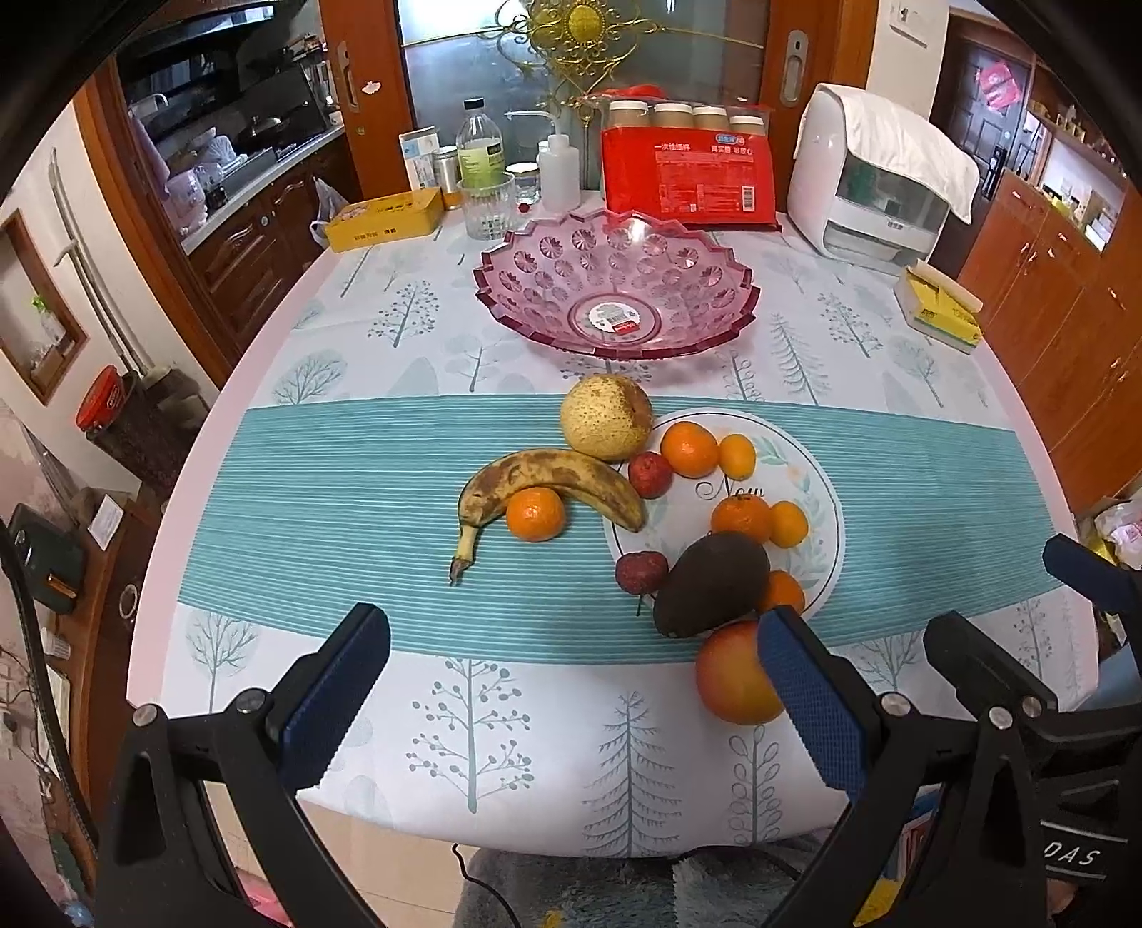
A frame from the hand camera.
Moving straight at a fixed speed, which of the white appliance near (878, 190) or the apple near (736, 675) would take the camera fewer seconds to touch?
the apple
When the red package near (689, 179) is pulled away from the white appliance near (878, 190), which side of the red package near (689, 179) goes last, right or left?
right
Suppose the camera were aimed squarely at the white appliance near (878, 190). Which way, right or left, should it pan to center the spotted banana near (550, 482)?
left
In a 1x2 grid whose cells are indexed by increasing x, which cell contains the yellow box near (386, 218), column 0 or column 1?
column 0
